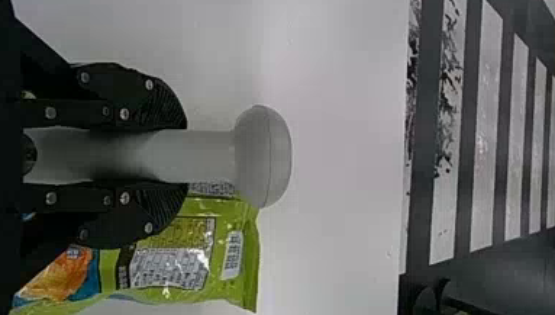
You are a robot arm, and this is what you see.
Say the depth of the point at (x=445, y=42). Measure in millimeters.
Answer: 2268 millimeters
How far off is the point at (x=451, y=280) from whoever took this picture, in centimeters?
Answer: 238.4 centimeters
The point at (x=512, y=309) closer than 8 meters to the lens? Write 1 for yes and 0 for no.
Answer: 1
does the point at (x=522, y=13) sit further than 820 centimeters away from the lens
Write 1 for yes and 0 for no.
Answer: 0
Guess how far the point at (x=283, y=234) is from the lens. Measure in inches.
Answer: 14.5 inches
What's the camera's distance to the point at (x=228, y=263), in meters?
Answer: 0.259 meters
